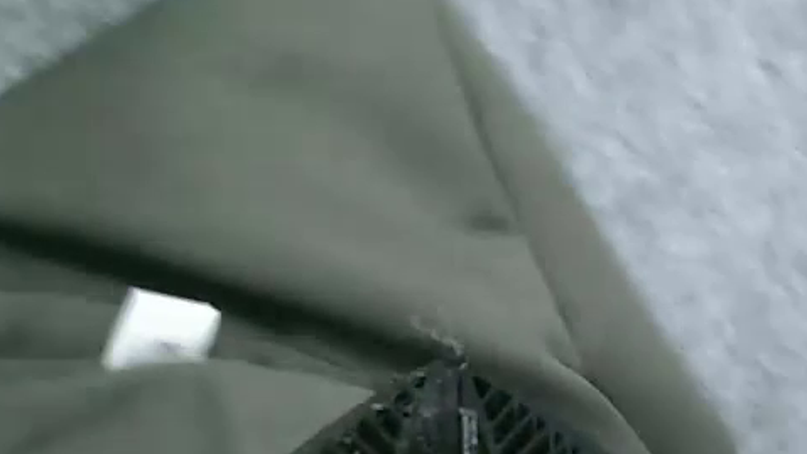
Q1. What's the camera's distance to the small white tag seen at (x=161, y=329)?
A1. 15.3 cm.

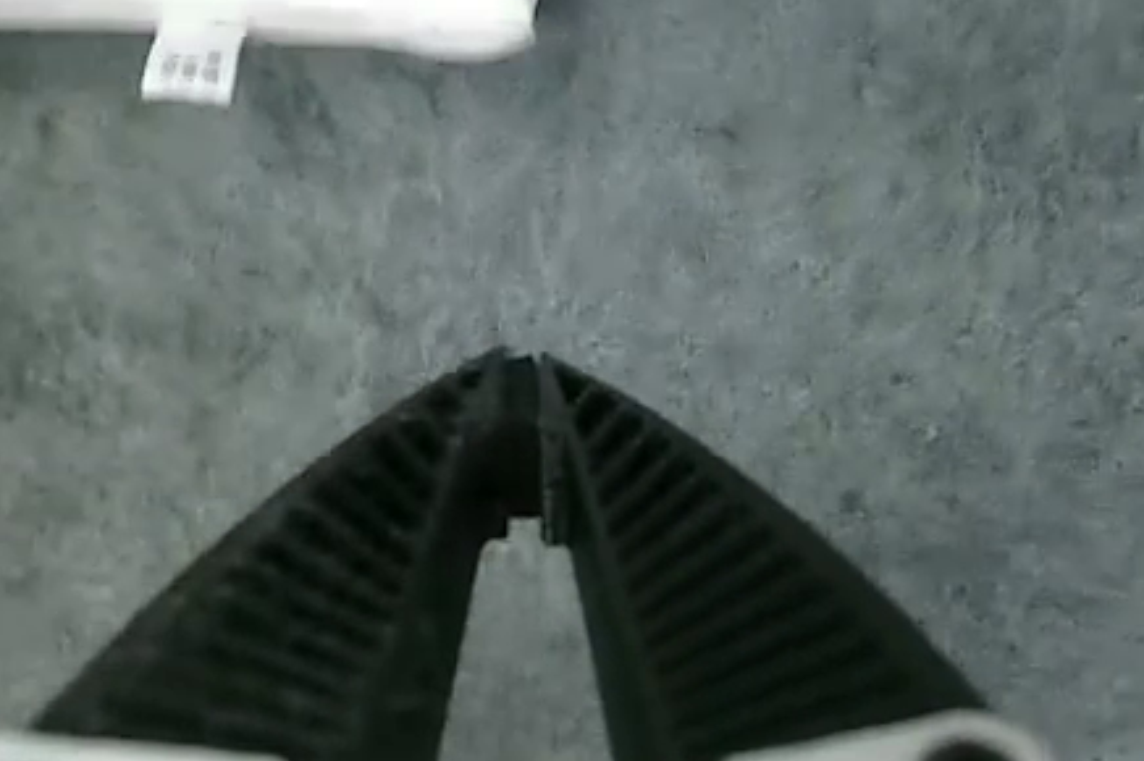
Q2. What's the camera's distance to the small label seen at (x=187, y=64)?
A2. 21.4 cm.

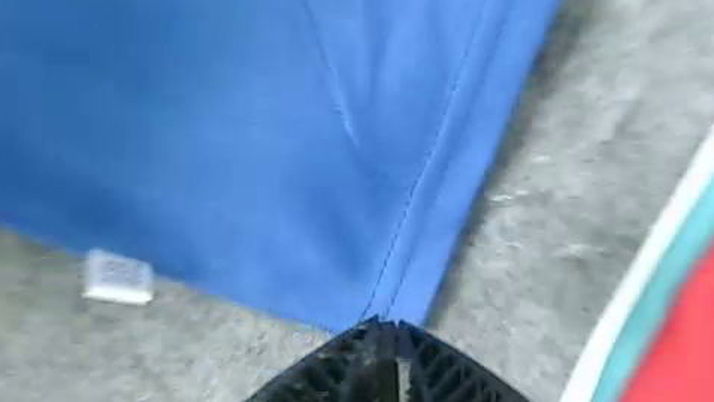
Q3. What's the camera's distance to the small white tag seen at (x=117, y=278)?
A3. 19.1 cm.

